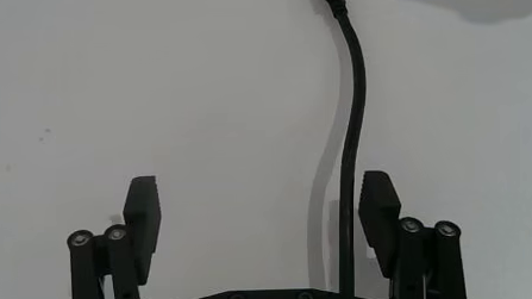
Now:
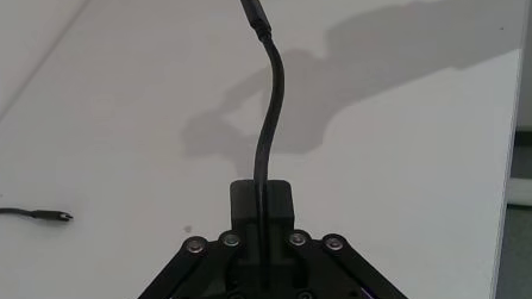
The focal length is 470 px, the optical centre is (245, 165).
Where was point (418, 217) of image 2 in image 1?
[490, 286]
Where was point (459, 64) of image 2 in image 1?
out of view
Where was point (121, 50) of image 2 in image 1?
out of view
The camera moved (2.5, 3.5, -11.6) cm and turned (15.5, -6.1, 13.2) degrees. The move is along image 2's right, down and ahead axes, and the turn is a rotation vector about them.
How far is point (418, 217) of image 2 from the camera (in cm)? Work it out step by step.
Match in image 1: (490, 286)
Lens distortion: small
Without the rotation = (490, 286) rotated by (-15.5, 6.1, -13.2) degrees = (629, 369)
Disparity in x = 629 - 418 = 211 px
Pixels from centre = 629 - 245 = 384 px
Depth = (focal length × move right - pixels from centre × move ahead) / disparity = (470 × 2.5 - 384 × (-11.6)) / 211 = (1175 - (-4454.4)) / 211 = 5629.4 / 211 = 26.7 cm
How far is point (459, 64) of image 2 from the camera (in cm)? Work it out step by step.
Match in image 1: out of view, so can't triangulate
Depth ≈ 33.4 cm
